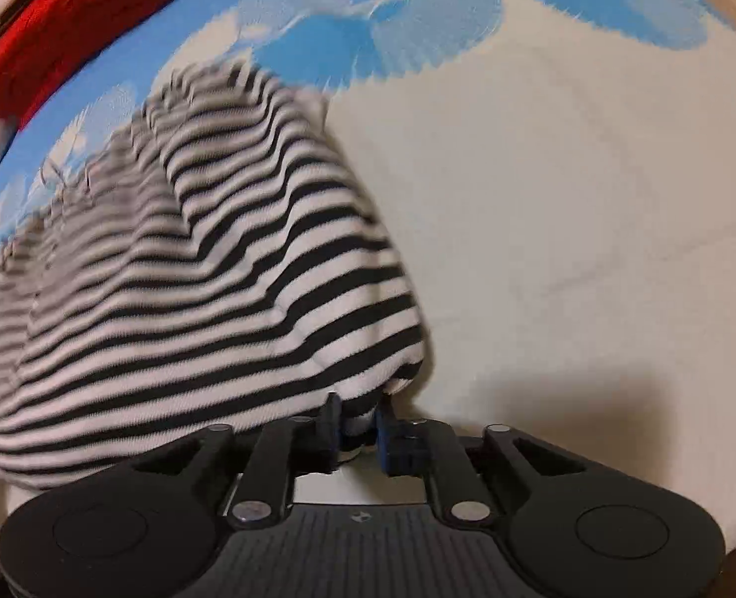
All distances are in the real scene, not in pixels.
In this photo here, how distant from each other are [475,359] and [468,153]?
0.414 feet

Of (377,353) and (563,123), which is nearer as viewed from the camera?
(377,353)

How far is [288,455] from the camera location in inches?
3.04

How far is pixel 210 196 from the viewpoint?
0.184 metres

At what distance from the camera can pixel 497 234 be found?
0.193 metres

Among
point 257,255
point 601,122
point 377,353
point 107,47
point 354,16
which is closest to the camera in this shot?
point 377,353

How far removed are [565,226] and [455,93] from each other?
0.125m

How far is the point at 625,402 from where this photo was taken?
15.0 cm

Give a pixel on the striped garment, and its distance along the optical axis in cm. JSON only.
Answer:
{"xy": [207, 281], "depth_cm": 17.7}

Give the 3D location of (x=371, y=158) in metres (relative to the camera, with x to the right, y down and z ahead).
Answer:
(0.003, -0.091, 0.228)

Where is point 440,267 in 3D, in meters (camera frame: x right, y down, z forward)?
(0.038, -0.017, 0.195)

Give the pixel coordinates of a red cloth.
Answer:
[63,48]

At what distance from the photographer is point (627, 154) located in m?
0.187

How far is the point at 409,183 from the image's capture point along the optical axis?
0.215 meters

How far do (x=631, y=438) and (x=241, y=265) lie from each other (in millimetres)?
218

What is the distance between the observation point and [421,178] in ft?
0.704

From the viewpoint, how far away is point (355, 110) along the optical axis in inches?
9.66

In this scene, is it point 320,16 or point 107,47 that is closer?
point 320,16

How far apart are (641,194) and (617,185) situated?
18mm
